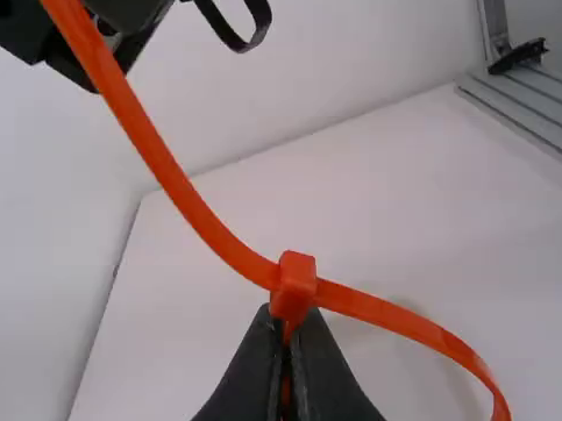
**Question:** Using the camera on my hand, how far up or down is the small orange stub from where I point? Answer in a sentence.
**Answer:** The up/down move of the end effector in its own frame that lines it up with the small orange stub is 14 millimetres up.

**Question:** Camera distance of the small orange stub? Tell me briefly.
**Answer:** The depth of the small orange stub is 82 millimetres.

